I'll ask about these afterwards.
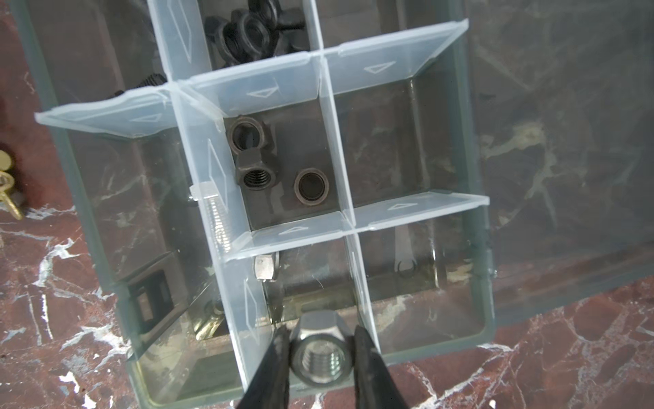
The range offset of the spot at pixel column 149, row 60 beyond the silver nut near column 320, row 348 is 5.6 centimeters.
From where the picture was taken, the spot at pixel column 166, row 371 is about 13.6 centimeters away.
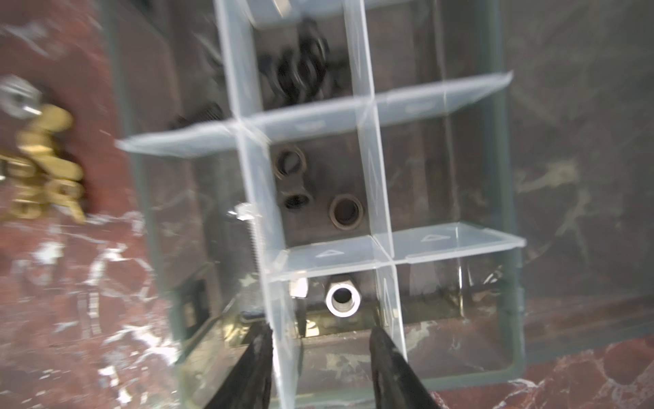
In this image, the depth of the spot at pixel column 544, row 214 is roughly 16.7 centimeters.
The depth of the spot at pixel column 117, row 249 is 17.9 centimeters.
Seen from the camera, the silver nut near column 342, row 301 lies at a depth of 17.0 centimeters.
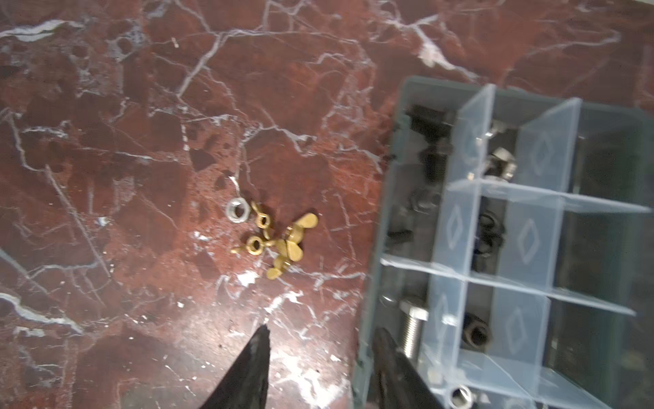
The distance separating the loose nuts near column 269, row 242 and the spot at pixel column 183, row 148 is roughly 14.0 centimeters.
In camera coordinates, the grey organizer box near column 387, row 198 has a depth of 19.5 centimeters.
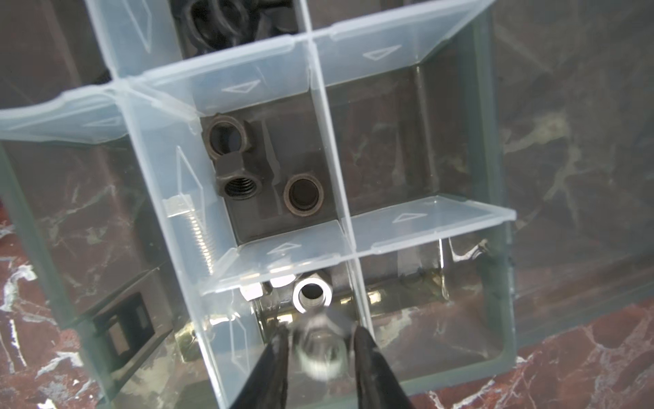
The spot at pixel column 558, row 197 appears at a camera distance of 14.9 centimeters.
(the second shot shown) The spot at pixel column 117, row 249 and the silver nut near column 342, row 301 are 17.7 centimeters apart.
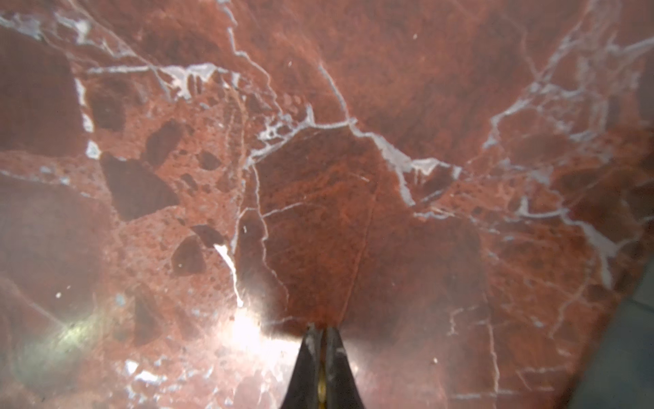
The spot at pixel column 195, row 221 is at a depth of 9.4 centimeters.
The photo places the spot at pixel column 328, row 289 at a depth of 9.7 centimeters.
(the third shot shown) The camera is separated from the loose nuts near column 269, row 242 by 22.5 centimeters.
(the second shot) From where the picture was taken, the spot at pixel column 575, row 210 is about 16.6 centimeters away.
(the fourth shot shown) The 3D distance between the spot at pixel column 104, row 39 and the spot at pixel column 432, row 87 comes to 14.1 centimeters.
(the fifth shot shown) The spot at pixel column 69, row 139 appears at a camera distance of 9.0 centimeters.
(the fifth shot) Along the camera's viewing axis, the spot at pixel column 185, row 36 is 8.4 centimeters out.
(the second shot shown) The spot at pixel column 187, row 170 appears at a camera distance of 17.0 centimeters.
